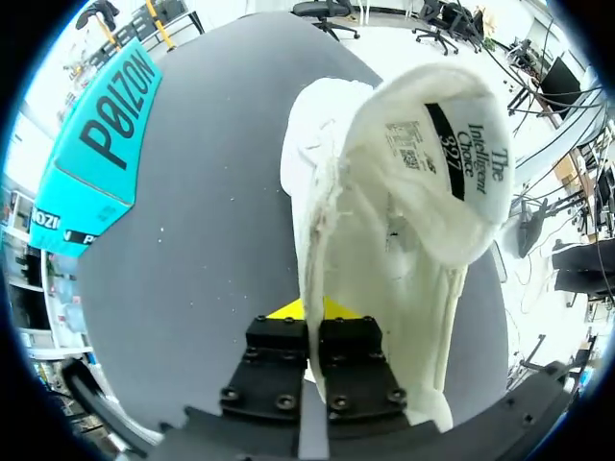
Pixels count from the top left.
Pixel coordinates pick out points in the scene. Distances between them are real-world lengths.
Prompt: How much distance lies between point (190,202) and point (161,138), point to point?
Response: 151 mm

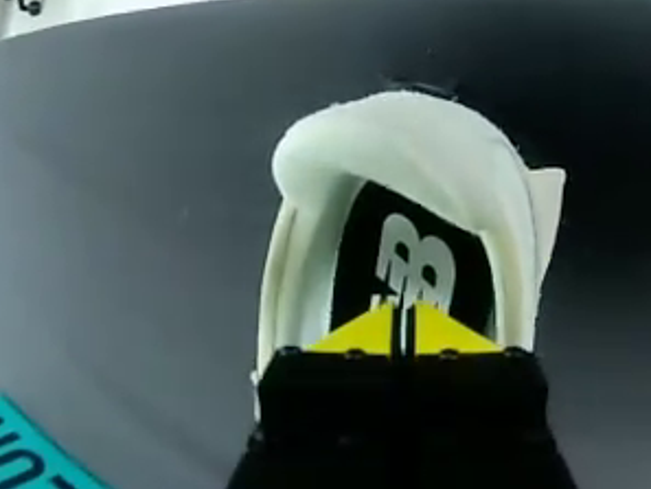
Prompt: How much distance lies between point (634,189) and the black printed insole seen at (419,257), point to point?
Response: 101 mm

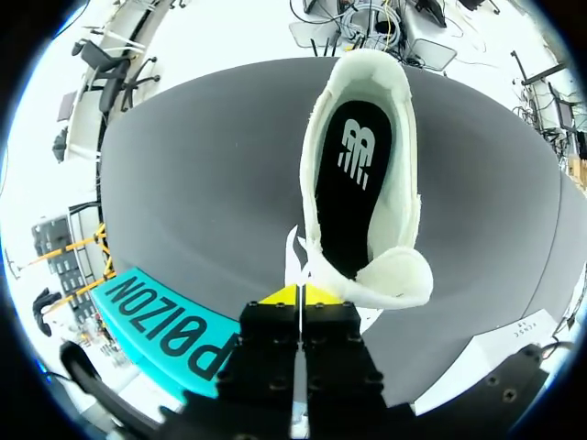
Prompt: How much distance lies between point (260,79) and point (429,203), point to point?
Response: 257 mm

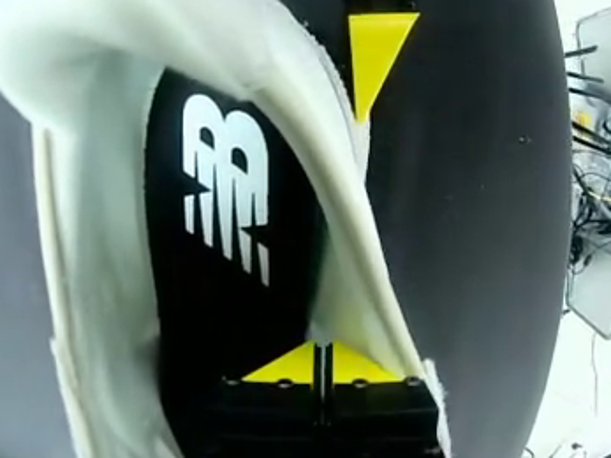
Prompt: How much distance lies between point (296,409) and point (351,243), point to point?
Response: 41 mm

